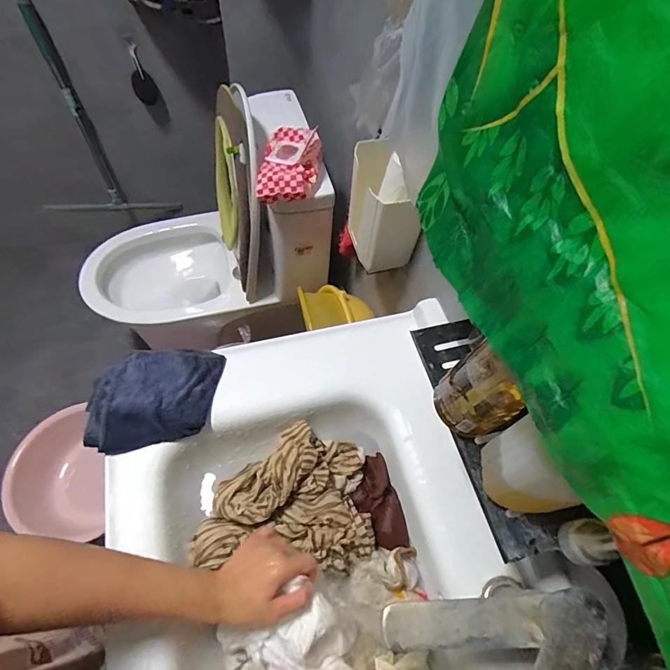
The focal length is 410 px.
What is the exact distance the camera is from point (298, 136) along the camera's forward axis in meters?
0.88

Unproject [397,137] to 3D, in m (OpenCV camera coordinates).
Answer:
(0.049, -0.154, 0.318)

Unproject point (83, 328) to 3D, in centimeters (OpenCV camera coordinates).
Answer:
(-85.8, -2.3, 139.2)

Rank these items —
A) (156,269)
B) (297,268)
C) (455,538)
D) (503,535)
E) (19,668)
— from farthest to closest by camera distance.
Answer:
(156,269) → (297,268) → (455,538) → (19,668) → (503,535)

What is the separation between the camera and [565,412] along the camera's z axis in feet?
0.62

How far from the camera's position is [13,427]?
1375mm

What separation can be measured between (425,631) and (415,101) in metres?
0.42

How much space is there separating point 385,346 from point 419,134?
1.323ft

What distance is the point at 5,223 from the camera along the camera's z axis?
1.43 metres

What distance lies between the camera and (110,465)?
1.688 feet

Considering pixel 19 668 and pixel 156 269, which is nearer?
pixel 19 668

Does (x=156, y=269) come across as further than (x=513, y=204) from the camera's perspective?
Yes

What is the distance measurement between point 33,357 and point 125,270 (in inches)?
20.77

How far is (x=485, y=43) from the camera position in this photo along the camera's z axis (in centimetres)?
21.0

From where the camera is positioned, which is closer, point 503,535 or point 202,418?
point 503,535

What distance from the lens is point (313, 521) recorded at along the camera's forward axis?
1.759 feet

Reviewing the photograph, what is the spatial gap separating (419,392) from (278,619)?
1.269ft

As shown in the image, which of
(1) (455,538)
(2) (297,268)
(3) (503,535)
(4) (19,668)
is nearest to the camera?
(3) (503,535)

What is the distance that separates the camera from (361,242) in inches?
27.07

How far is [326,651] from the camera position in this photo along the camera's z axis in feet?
1.52

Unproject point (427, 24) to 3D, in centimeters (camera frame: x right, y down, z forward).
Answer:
(5.3, -17.8, 23.3)

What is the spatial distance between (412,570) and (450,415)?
0.27 meters

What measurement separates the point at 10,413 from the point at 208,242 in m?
0.91
